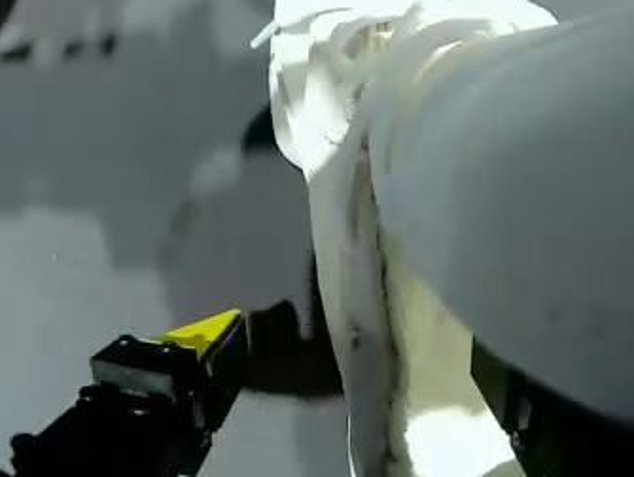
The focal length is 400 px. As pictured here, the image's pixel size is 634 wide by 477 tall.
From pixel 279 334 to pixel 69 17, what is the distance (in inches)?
8.17

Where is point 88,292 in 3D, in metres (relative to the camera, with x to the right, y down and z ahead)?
(-0.118, 0.032, 0.181)

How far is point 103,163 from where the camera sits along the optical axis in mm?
176

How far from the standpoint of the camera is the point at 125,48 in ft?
0.563

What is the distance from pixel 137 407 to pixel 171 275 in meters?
0.113

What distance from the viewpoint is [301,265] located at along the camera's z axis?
0.171m

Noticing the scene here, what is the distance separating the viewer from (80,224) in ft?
0.589

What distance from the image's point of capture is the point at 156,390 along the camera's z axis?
0.072 meters

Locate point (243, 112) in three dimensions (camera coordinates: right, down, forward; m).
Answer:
(-0.034, -0.054, 0.169)

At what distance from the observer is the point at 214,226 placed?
17.3cm

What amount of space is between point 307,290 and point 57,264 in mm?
136

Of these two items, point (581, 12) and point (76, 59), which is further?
point (76, 59)

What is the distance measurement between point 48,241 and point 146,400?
160 millimetres

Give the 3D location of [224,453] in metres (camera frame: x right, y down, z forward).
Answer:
(-0.050, 0.111, 0.181)

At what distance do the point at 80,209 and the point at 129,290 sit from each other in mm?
48

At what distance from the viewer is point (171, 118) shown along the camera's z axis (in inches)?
6.76

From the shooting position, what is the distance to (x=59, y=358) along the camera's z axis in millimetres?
186

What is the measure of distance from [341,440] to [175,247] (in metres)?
0.118

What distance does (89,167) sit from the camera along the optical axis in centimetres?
17.7
